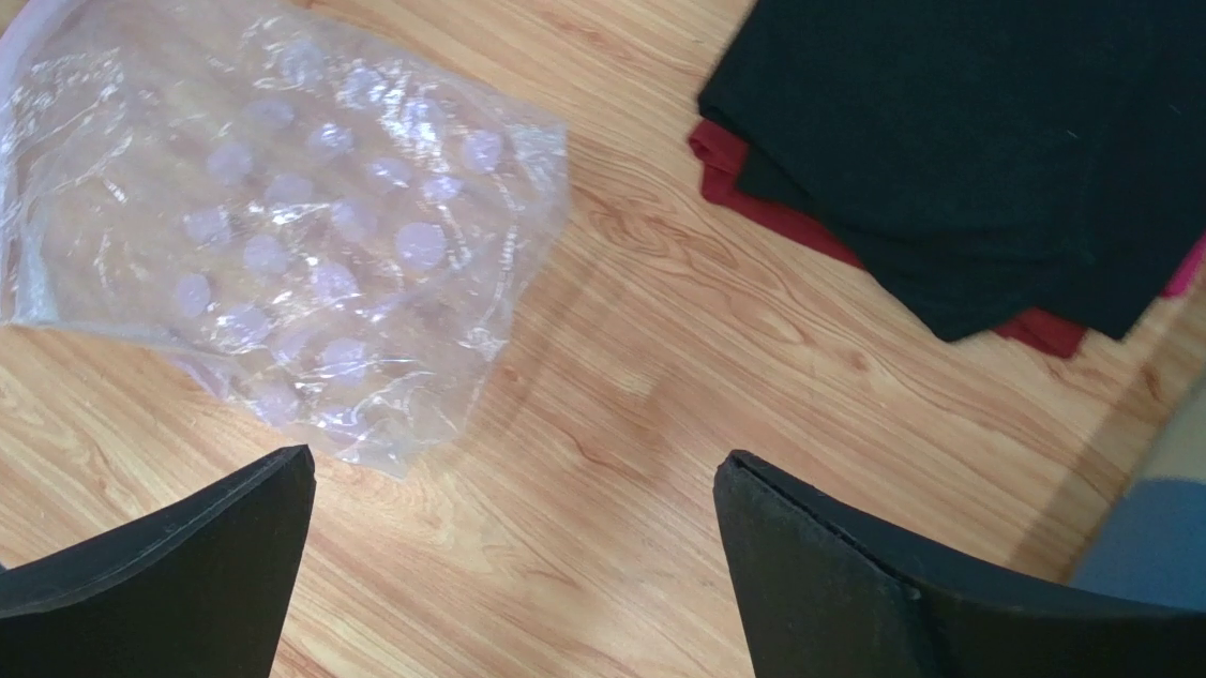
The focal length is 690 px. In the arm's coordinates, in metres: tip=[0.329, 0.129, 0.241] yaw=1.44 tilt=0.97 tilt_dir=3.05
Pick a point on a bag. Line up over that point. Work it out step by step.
Bag: pixel (270, 201)
Going straight down, the gripper lands at: (540, 451)
Error right in the picture ≈ -0.154 m
Error up in the picture ≈ 0.143 m
Picture right, in the arm's axes = (cos(yaw), sin(yaw)) = (cos(1.44), sin(1.44)) = (0.130, 0.991)
Picture up, in the arm's axes = (-sin(yaw), cos(yaw)) = (-0.991, 0.130)
Move = error right × picture right + error up × picture up = -0.154 × (0.130, 0.991) + 0.143 × (-0.991, 0.130) = (-0.162, -0.134) m
Target = tip + move = (0.329, 0.129) + (-0.162, -0.134) = (0.167, -0.005) m
Distance to move = √((-0.162)² + (-0.134)²) = 0.210 m
Lined up before the move (within 0.02 m)? 0.210 ≥ 0.02, so no
